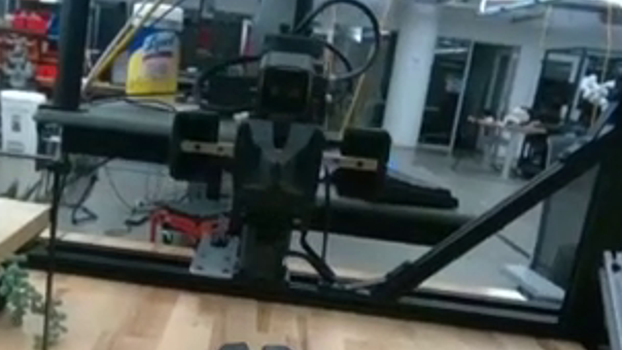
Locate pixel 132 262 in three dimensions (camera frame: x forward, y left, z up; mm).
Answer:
(736, 203, -99)

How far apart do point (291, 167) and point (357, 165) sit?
0.070m

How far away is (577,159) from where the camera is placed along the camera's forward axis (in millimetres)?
743

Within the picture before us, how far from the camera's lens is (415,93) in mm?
4104

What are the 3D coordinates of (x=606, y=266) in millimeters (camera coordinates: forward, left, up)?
(744, -302, -98)

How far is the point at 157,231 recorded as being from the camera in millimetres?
837

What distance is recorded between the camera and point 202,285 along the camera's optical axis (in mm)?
731

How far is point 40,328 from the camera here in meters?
0.560

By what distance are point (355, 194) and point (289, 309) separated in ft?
0.562

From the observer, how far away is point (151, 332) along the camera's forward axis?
595mm

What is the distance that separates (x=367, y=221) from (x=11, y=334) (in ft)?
1.599

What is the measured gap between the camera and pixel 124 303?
2.138 feet

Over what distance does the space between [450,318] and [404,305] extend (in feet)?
0.166

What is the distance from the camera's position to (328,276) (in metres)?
0.761

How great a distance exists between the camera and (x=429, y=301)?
0.769 meters

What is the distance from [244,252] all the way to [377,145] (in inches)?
8.60

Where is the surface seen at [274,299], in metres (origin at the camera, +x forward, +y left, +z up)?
(0.739, 0.041, -0.139)

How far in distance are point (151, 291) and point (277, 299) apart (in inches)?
5.54
